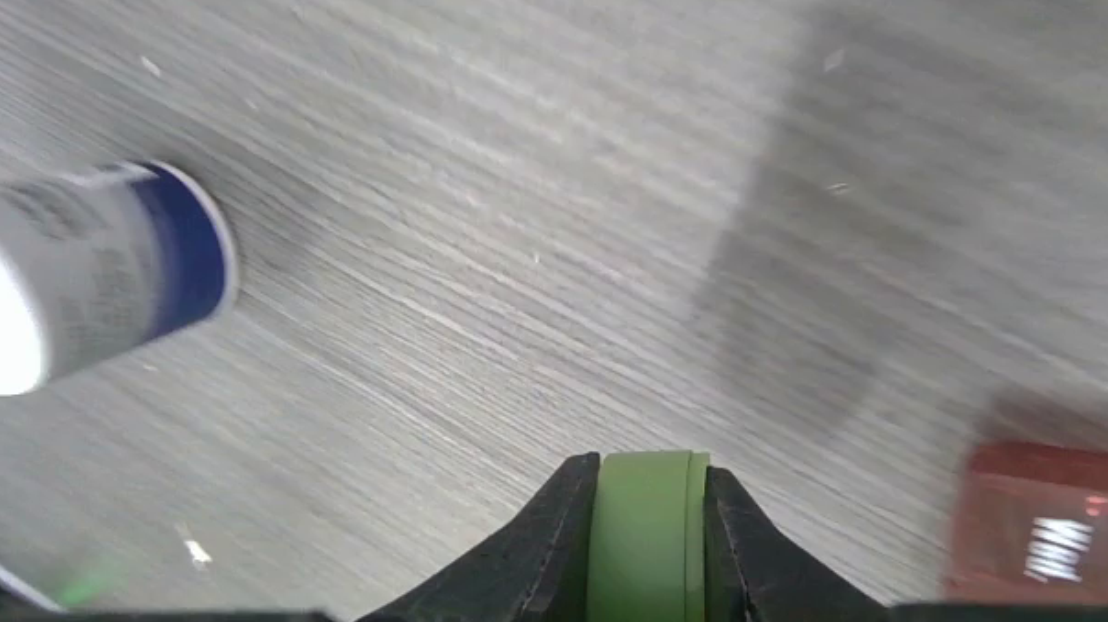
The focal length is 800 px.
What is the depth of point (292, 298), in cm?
23.9
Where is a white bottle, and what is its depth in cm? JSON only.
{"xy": [43, 272], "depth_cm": 18.9}
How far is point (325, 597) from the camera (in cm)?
29.6
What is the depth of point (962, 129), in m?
0.154
